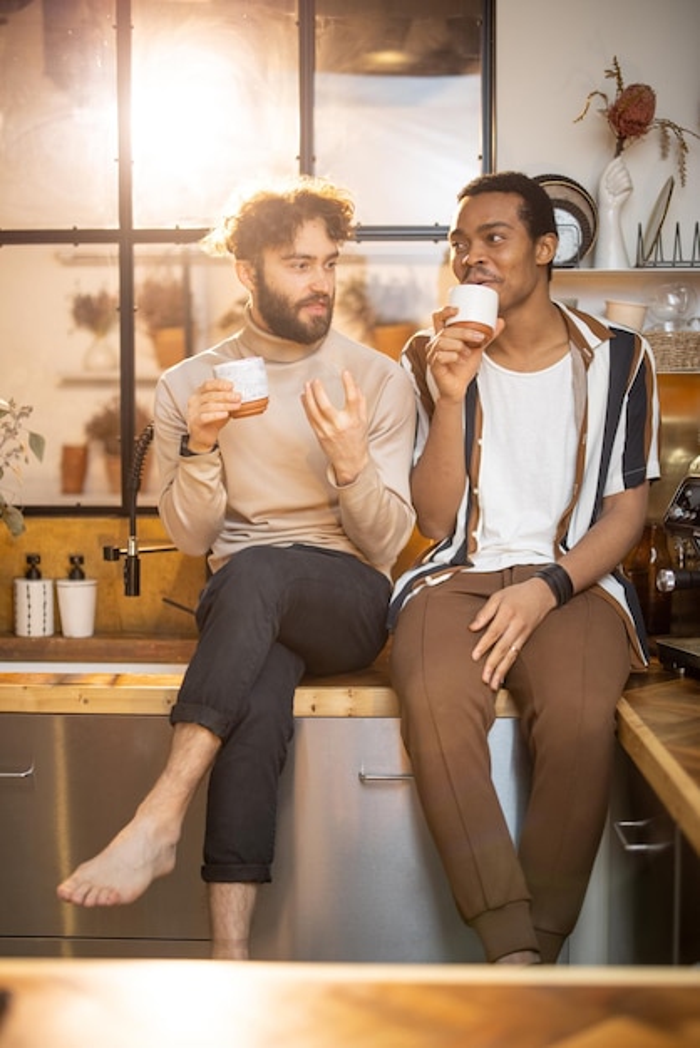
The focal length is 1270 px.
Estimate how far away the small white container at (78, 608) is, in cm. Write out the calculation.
Opposite edges: (76, 579), (76, 639)
Real span ≈ 14.2 cm
Span in the image = 639 − 579 = 60 px
Depth = focal length × real span / span in the image = 1270 × 14.2 / 60 = 300.6 cm
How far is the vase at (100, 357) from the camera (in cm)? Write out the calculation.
Opposite edges: (100, 336), (100, 373)
Real span ≈ 9.2 cm
Span in the image = 373 − 336 = 37 px
Depth = focal length × real span / span in the image = 1270 × 9.2 / 37 = 315.8 cm
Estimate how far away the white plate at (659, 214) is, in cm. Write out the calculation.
Opposite edges: (673, 177), (641, 263)
Real span ≈ 21.8 cm
Span in the image = √((673 − 641)² + (263 − 177)²) = 92 px
Depth = focal length × real span / span in the image = 1270 × 21.8 / 92 = 300.9 cm
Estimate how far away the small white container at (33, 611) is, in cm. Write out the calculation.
Opposite edges: (33, 579), (34, 638)
Real span ≈ 14.0 cm
Span in the image = √((34 − 33)² + (638 − 579)²) = 59 px
Depth = focal length × real span / span in the image = 1270 × 14.0 / 59 = 301.4 cm
